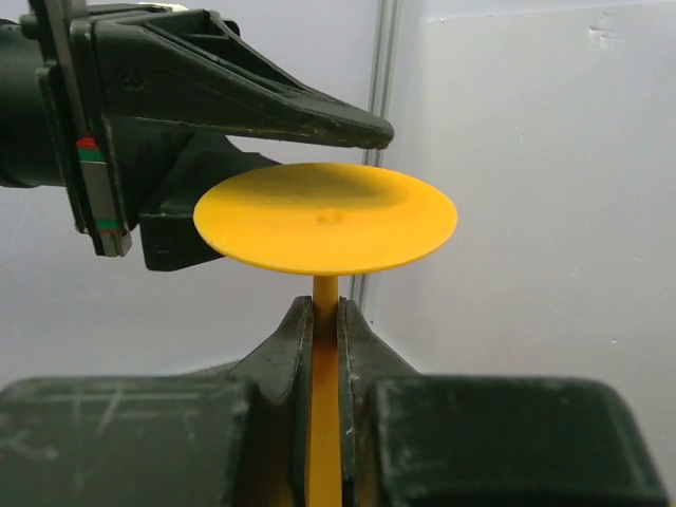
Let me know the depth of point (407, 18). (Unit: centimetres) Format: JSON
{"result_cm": 70.0}
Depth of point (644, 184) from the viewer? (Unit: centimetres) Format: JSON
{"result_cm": 43.3}
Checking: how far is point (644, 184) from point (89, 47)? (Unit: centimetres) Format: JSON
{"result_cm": 51.3}
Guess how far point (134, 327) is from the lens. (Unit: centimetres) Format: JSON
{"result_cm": 70.8}
